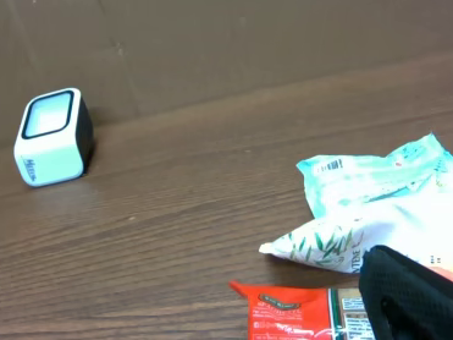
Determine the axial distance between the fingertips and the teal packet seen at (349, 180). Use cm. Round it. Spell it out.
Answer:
twenty-two centimetres
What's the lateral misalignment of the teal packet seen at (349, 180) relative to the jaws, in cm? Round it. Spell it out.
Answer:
fifteen centimetres to the right
